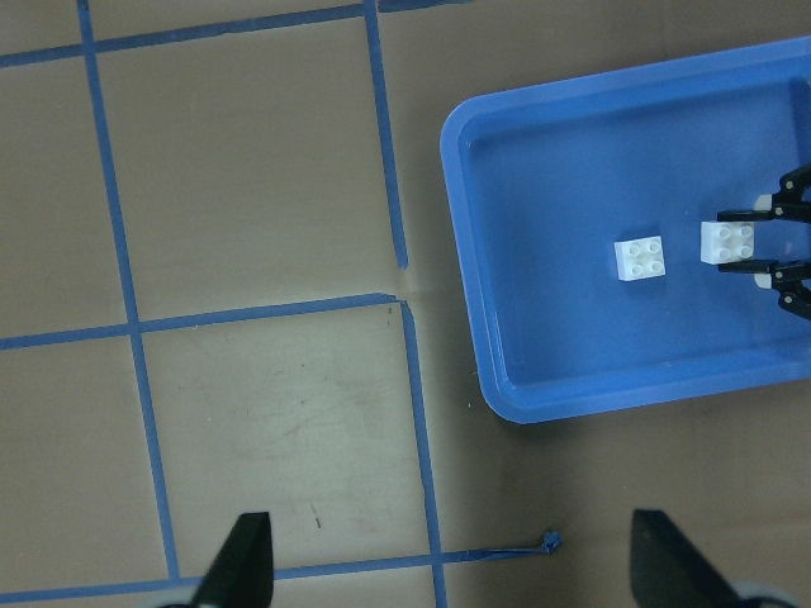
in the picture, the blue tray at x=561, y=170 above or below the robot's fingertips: Above.
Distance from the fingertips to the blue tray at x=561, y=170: 392 mm.
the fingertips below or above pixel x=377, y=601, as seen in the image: Above.
